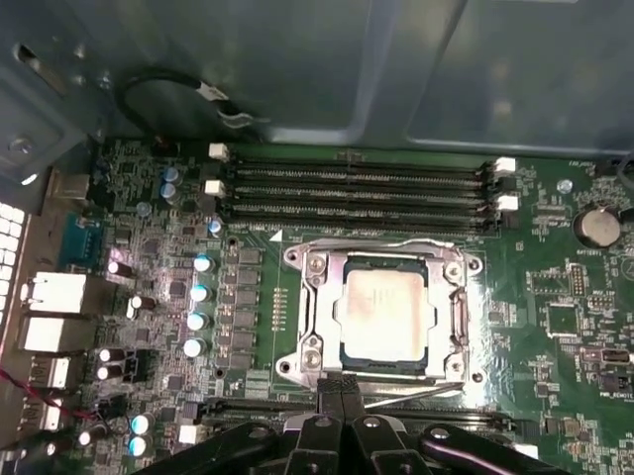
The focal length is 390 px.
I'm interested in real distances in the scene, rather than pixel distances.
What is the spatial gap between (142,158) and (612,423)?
276 millimetres

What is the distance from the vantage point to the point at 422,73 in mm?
158

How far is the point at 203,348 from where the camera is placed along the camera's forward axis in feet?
0.629

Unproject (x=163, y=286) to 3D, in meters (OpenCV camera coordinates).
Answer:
(-0.077, 0.023, 0.201)

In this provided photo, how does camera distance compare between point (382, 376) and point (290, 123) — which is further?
point (290, 123)

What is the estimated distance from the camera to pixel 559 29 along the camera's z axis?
0.131 metres

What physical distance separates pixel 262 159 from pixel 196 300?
81 mm

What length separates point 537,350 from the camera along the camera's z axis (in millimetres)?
195

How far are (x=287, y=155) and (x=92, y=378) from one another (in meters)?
0.150

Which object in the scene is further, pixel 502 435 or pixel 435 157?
pixel 435 157

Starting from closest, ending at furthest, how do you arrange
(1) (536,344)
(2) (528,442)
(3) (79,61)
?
(3) (79,61) → (2) (528,442) → (1) (536,344)

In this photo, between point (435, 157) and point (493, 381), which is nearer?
point (493, 381)

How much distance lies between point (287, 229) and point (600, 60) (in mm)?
149

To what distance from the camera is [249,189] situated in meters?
0.211

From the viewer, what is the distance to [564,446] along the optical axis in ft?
0.607

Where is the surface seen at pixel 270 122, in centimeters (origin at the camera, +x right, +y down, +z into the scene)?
(-2.3, -6.3, 20.6)

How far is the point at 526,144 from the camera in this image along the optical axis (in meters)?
0.210

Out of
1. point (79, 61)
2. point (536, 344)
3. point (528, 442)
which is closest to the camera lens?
point (79, 61)

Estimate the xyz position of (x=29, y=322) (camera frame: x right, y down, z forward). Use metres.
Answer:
(-0.124, 0.035, 0.169)

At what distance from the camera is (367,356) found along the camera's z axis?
0.186 metres

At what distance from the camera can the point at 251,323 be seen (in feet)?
0.625

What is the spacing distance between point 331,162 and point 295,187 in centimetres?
2.3

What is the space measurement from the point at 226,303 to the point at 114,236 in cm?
7.1
